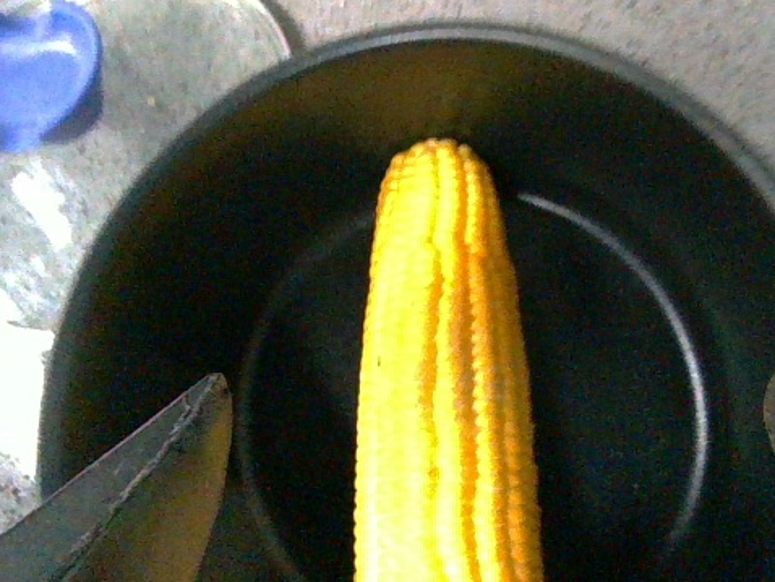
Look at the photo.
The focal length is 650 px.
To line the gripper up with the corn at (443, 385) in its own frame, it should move 0.008m to the left and 0.042m down.
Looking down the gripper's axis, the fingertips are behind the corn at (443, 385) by 0.046m.
